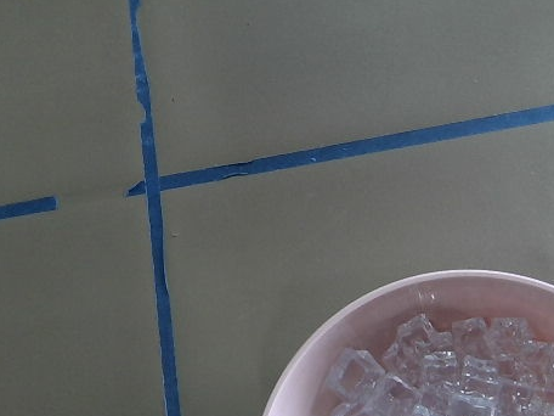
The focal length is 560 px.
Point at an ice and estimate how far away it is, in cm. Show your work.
Position in the image: (356, 370)
Endpoints: (338, 393), (370, 354)
Apparent size = √((370 - 338)² + (393 - 354)²) = 50 px
Actual size ≈ 2.9 cm
Distance = focal length · actual size / apparent size = 560 · 2.9 / 50 = 32.5 cm
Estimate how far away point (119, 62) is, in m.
0.405
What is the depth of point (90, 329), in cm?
38.5
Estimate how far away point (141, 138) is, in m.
0.396
